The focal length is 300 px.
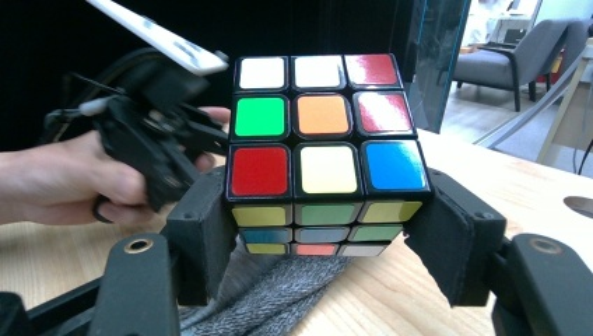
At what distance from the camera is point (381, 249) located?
125 millimetres

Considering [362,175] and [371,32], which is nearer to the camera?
[362,175]

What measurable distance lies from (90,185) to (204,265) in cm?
17.8

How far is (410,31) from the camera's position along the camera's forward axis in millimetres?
1311

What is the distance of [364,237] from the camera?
0.108 m

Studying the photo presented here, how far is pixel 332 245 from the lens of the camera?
0.117m

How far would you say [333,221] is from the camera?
0.093 meters

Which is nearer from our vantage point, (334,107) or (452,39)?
(334,107)

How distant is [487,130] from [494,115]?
1.523ft

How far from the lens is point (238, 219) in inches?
3.50

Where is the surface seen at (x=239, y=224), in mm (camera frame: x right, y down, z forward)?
(-17, 17, 93)

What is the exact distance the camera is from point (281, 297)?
21.1 cm

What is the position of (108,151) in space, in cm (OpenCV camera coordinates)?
(-12.3, -1.1, 19.9)

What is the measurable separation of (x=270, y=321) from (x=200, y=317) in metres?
0.048

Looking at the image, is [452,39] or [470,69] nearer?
[452,39]

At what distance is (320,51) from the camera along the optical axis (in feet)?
4.845

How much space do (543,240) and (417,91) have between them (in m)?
1.928
